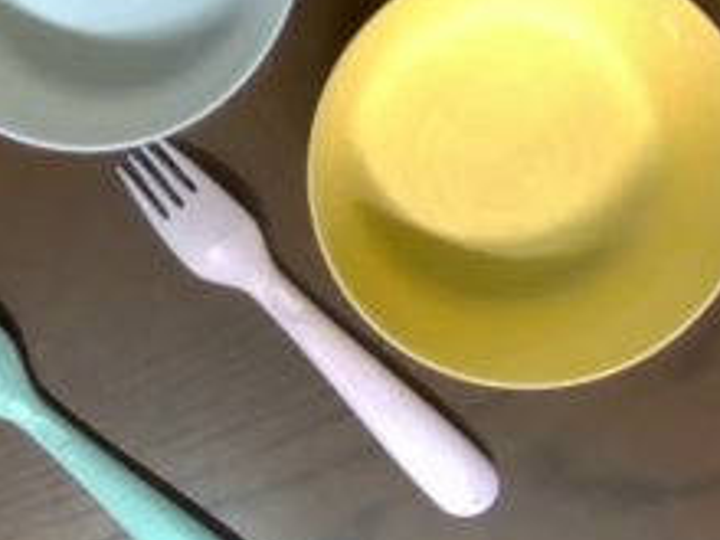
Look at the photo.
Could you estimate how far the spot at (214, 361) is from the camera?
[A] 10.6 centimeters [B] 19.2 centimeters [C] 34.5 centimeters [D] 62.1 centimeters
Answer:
[C] 34.5 centimeters
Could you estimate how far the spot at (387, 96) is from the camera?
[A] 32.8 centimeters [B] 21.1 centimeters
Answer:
[A] 32.8 centimeters
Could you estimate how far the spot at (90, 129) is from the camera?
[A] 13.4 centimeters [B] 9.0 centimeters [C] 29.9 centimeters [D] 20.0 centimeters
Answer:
[C] 29.9 centimeters
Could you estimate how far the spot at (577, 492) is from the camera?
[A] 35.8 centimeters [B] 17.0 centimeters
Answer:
[A] 35.8 centimeters
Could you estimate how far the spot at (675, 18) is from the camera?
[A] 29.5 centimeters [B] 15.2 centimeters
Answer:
[A] 29.5 centimeters
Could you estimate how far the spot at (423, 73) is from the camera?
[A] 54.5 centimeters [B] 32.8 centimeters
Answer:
[B] 32.8 centimeters
